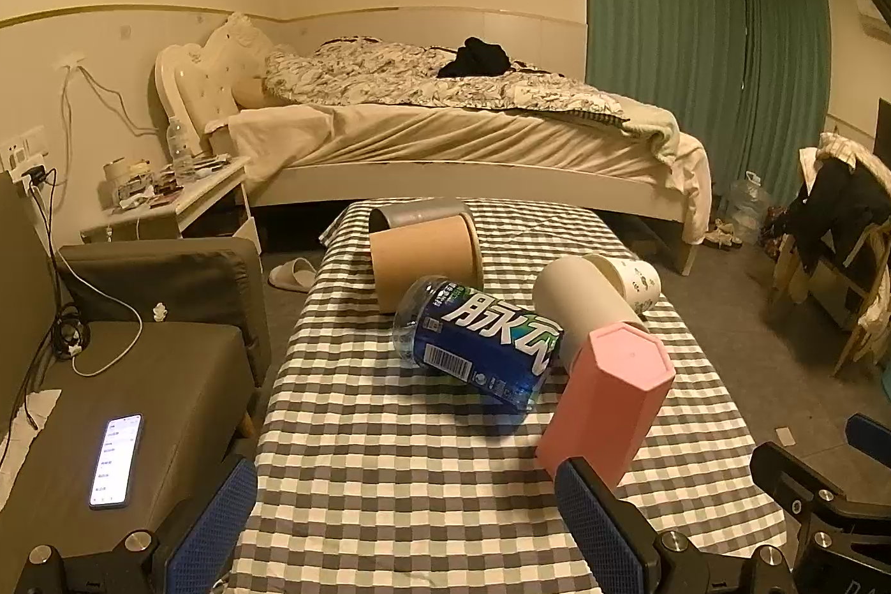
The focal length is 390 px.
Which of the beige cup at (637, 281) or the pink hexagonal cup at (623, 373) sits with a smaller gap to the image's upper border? the beige cup
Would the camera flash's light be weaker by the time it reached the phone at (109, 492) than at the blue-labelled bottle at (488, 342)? yes
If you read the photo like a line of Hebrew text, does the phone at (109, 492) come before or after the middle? after
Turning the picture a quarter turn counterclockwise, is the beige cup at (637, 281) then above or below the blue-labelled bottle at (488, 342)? above
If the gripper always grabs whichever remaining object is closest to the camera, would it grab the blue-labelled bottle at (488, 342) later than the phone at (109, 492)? no
